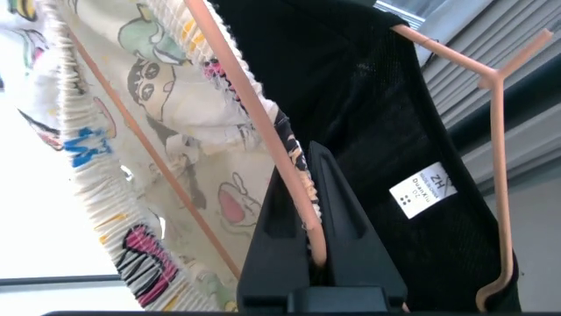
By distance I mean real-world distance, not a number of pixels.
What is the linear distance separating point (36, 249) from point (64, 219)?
0.106 m

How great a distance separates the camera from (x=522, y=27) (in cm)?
74.1

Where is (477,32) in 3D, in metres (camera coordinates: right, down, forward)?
(0.532, -0.334, 0.757)

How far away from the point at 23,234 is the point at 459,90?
145.7 cm

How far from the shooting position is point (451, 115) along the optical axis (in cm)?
104.1

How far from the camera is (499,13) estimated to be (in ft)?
2.345

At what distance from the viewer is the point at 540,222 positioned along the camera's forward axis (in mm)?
1142

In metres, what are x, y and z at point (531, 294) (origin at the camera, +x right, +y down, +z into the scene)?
(1.012, 0.548, 1.129)

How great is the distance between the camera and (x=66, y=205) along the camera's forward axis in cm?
93.6

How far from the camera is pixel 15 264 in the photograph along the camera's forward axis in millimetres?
818

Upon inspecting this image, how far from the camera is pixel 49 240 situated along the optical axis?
0.874m

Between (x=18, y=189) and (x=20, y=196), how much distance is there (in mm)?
26

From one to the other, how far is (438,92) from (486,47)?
0.186 metres

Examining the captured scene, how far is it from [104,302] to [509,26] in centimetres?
138.8

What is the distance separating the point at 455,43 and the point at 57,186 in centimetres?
131.7

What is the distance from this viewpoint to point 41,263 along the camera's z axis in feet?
2.759

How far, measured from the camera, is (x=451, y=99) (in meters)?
0.982

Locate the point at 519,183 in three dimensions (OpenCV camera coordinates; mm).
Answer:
(1045, 114, 1226)
